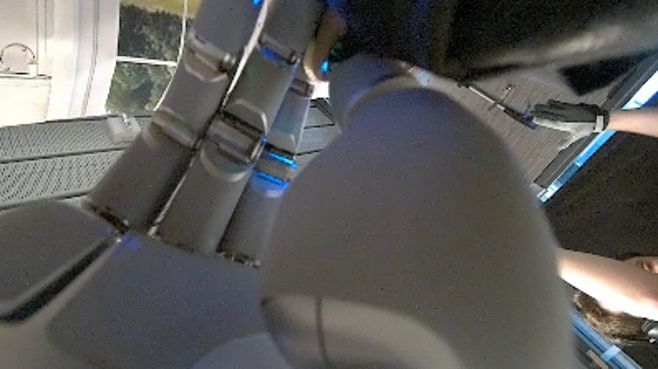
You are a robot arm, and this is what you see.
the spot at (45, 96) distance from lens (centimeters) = 39.2
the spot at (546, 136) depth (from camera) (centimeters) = 179.2
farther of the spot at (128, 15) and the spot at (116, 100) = spot at (116, 100)
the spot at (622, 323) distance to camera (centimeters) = 119.4
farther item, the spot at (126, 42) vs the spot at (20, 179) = spot at (20, 179)
